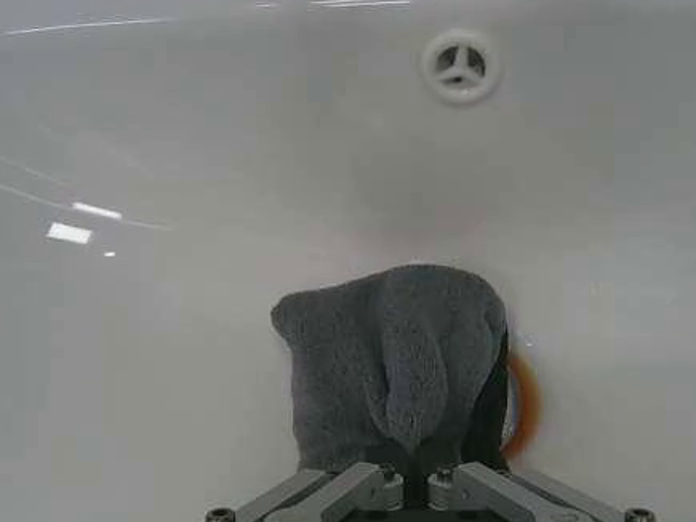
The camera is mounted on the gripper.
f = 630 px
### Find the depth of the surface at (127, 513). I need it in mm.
The distance between the lens and the surface at (127, 513) is 252 mm.

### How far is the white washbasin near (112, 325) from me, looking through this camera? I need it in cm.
In this image, the depth of the white washbasin near (112, 325) is roughly 29.0 cm.

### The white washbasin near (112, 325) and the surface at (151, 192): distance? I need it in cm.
The Euclidean distance from the white washbasin near (112, 325) to the surface at (151, 192) measures 6.4 cm.

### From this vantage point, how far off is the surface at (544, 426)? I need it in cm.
The surface at (544, 426) is at a depth of 25.4 cm.

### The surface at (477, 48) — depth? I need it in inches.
The surface at (477, 48) appears at a camera distance of 8.9 in.

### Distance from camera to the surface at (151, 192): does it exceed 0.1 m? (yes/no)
Yes.

